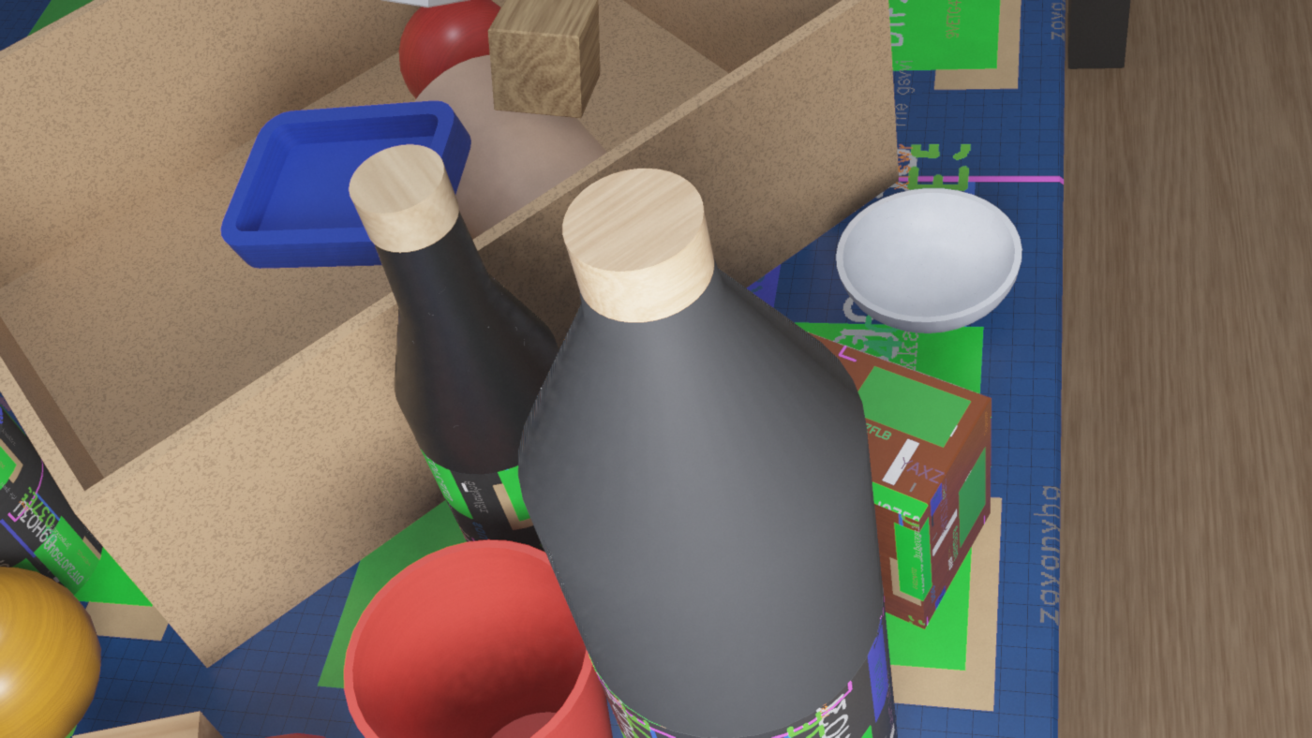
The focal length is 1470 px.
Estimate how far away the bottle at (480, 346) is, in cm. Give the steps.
True size ~ 5.5 cm
Endpoints: (394, 366), (550, 331)
Apparent size = sqrt((550 - 394)**2 + (366 - 331)**2) = 160 px
Distance = focal length * true size / apparent size = 1470 * 5.5 / 160 = 50.5 cm
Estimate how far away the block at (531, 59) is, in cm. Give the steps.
True size ~ 5.2 cm
Endpoints: (490, 59), (599, 59)
Apparent size = 599 - 490 = 109 px
Distance = focal length * true size / apparent size = 1470 * 5.2 / 109 = 70.1 cm
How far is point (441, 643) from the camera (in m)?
0.537
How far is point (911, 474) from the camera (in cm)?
53.2
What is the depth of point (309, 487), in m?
0.603
